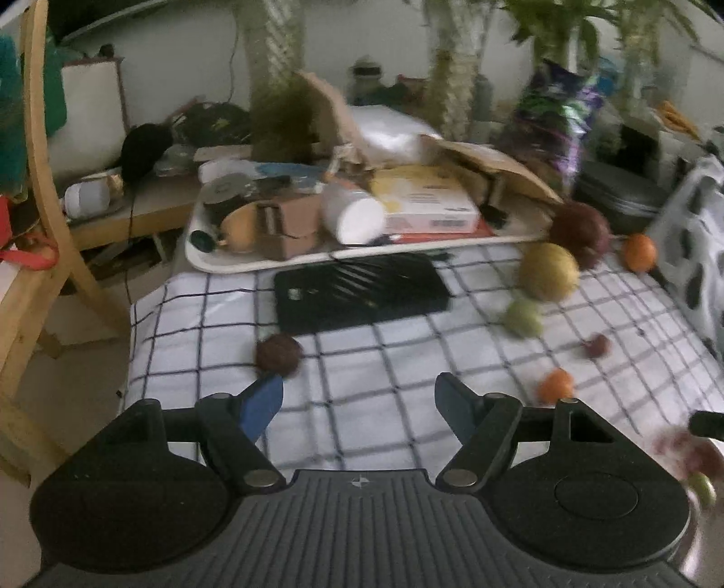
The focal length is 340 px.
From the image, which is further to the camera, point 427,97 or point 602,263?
point 427,97

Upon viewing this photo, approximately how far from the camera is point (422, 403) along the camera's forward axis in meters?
0.22

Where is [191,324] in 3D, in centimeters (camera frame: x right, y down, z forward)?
(-13.9, 2.0, 25.4)

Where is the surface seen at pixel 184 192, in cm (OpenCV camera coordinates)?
(-34.4, -21.3, 57.6)

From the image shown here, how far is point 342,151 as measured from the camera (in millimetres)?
294

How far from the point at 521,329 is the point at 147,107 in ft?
3.13

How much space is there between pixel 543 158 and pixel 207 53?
2.732 ft

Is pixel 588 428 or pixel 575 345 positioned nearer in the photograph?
pixel 588 428

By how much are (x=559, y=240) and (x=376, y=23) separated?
782 mm

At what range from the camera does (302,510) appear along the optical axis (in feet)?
0.17

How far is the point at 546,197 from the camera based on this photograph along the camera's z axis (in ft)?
1.17

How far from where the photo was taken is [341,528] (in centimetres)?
4.7

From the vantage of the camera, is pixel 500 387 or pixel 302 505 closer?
pixel 302 505

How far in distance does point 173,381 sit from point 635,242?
0.53 metres

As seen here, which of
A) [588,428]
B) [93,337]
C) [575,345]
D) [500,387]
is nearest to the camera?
[588,428]

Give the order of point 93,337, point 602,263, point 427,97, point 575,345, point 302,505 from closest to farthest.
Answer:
1. point 302,505
2. point 575,345
3. point 602,263
4. point 427,97
5. point 93,337

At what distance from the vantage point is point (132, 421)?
0.246 feet

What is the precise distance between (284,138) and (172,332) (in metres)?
0.28

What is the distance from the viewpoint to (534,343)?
0.849 feet

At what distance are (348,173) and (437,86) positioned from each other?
0.20 m

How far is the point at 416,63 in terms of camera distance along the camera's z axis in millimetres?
763

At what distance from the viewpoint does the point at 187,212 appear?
1.877 feet

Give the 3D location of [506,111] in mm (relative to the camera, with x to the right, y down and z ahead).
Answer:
(444, -574, 829)
